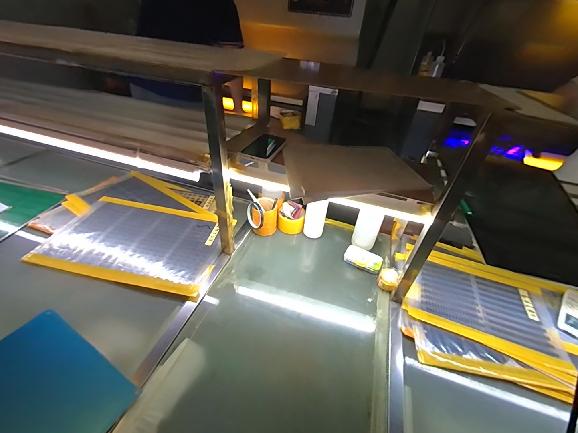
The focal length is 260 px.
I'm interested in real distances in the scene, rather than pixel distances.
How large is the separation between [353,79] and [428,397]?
2.15m

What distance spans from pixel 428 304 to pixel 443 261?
19.8cm

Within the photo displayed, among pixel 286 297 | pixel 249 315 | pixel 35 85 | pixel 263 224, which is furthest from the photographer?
pixel 35 85

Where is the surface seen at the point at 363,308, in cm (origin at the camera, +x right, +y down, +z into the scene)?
(20.3, 25.1, 70.6)

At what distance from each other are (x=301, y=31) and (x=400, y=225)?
1.61m

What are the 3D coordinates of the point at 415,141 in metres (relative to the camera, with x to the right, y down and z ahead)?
(0.740, -0.441, 1.525)

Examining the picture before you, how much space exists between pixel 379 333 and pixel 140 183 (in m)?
0.98

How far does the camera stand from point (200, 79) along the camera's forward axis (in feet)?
1.76

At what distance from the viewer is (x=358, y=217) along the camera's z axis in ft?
2.72

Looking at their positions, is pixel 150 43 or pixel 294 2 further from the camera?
pixel 294 2

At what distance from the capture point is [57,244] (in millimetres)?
749

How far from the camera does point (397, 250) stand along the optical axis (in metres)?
0.93

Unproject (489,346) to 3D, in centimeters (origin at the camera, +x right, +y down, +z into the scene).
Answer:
(49.8, 32.4, 64.7)

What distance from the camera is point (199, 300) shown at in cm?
67.0

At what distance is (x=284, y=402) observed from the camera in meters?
0.51

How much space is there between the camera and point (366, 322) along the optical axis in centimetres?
67.5

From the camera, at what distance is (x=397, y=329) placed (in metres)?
0.66

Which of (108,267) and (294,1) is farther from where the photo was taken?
(294,1)

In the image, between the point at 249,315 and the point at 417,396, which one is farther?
the point at 417,396

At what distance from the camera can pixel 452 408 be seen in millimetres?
683

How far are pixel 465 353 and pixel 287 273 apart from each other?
48.1cm

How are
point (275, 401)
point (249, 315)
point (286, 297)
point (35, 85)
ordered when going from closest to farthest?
point (275, 401), point (249, 315), point (286, 297), point (35, 85)

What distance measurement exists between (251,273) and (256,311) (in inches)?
5.02
